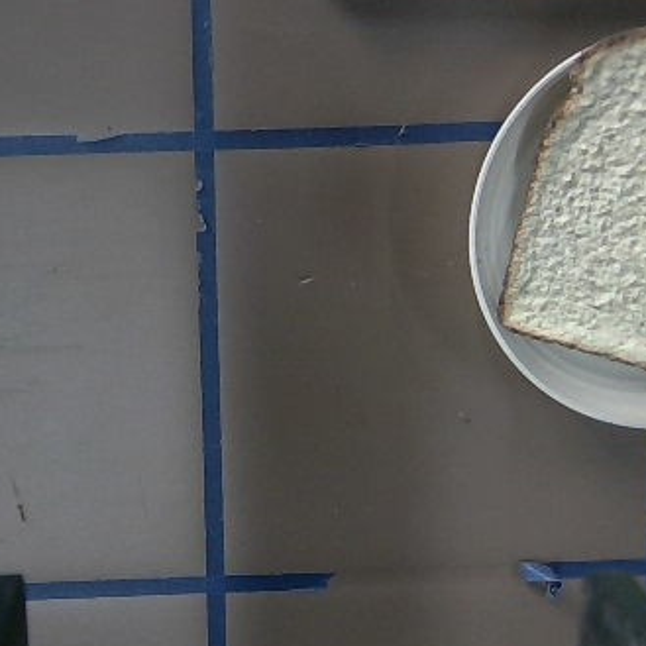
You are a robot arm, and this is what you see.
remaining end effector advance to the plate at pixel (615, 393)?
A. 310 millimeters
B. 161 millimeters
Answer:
A
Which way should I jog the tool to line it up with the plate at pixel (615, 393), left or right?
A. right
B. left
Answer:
A
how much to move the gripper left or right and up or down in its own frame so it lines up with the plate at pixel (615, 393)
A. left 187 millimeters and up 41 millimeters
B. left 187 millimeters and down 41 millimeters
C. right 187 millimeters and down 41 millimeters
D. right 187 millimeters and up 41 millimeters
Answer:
C
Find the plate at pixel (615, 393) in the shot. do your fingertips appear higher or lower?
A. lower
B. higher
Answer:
A
